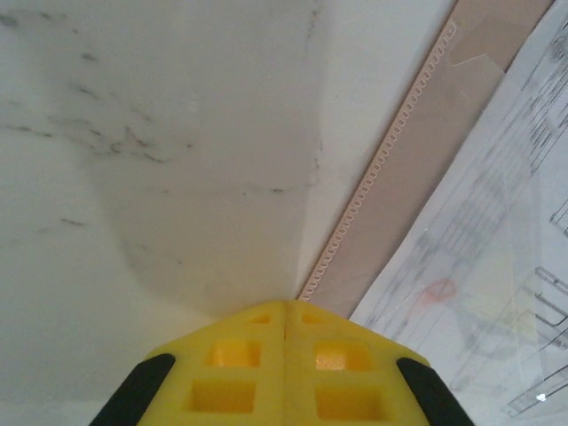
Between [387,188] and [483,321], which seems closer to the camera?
[387,188]

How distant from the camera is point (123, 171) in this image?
0.061m

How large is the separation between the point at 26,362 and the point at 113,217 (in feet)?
0.110

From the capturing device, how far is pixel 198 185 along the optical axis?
0.069m

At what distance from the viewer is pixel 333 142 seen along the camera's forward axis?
80 millimetres

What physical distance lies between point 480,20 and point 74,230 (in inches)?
4.06

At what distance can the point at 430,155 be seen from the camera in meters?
0.097

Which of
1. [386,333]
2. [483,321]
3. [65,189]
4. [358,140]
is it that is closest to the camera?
[65,189]

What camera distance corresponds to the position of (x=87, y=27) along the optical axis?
5.1cm

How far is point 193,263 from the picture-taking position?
75 millimetres

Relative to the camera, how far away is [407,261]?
11.1 cm

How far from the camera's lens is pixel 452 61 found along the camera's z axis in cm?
8.7

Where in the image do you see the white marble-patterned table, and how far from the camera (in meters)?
(134, 133), 0.059 meters

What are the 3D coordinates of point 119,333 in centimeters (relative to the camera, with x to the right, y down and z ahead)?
(-3.5, 2.6, 7.3)

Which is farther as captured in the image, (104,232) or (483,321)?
(483,321)

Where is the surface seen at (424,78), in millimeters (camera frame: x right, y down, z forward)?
(35, -33, 85)

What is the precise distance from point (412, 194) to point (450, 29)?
0.043m

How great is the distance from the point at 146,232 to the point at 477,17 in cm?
9.3
